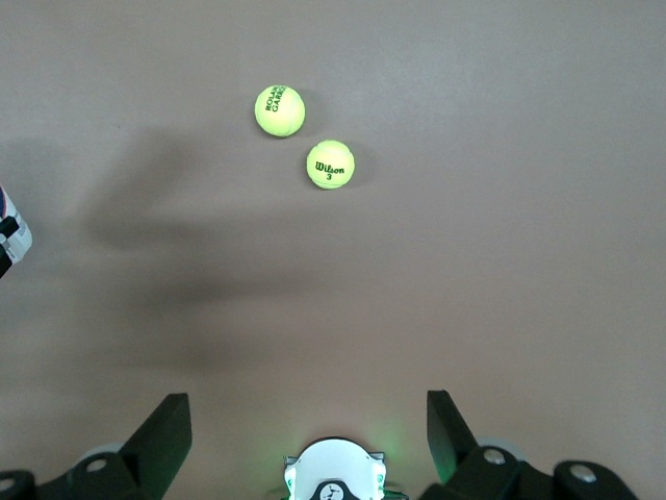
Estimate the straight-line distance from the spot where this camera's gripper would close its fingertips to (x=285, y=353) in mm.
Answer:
544

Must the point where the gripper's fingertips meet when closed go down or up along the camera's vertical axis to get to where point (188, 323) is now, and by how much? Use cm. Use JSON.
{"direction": "down", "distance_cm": 6.1}

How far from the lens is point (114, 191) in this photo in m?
0.616

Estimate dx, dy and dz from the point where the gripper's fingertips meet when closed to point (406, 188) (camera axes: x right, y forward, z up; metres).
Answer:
(0.119, 0.453, 0.157)

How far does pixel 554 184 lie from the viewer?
0.615 m

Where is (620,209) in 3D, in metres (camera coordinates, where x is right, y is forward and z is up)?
(0.447, 0.625, 0.065)

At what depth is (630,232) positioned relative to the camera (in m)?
0.634

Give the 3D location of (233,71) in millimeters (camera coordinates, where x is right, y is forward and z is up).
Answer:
(-146, 573, 258)

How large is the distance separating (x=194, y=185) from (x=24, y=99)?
268mm

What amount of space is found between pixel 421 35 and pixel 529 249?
0.363 m

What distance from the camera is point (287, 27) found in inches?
21.96

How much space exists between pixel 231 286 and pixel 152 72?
33.9cm

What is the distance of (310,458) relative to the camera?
0.717 meters

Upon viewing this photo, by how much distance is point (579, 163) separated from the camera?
607 mm

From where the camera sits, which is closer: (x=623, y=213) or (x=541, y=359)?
(x=623, y=213)

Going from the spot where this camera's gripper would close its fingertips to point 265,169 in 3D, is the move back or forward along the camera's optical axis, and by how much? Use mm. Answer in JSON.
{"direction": "forward", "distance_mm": 445}

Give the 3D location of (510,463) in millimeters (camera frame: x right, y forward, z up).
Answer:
(44, 101, -54)

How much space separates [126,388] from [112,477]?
712mm

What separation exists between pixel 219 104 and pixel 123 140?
0.155 m

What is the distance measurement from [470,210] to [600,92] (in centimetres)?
24.8

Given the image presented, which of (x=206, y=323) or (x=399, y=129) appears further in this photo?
(x=206, y=323)

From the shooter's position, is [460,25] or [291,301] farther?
[291,301]

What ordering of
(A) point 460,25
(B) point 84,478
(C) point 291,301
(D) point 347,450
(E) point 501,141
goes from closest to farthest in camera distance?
(B) point 84,478 → (A) point 460,25 → (E) point 501,141 → (C) point 291,301 → (D) point 347,450

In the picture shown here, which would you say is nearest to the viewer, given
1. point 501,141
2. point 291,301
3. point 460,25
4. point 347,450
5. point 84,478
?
point 84,478

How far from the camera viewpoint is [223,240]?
63.7cm

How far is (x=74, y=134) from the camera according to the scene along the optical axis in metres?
0.594

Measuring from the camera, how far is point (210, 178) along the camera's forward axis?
0.612m
